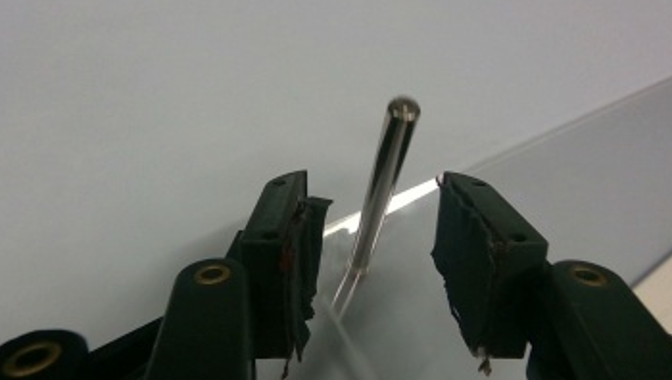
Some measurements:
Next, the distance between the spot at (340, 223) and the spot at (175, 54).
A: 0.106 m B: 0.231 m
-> A: 0.106 m
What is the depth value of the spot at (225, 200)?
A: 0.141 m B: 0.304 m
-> A: 0.141 m
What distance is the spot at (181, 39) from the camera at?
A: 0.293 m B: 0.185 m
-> B: 0.185 m
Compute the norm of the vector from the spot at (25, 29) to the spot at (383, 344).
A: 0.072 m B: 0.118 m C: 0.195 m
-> C: 0.195 m
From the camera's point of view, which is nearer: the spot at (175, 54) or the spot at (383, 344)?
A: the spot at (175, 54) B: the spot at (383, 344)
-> B: the spot at (383, 344)
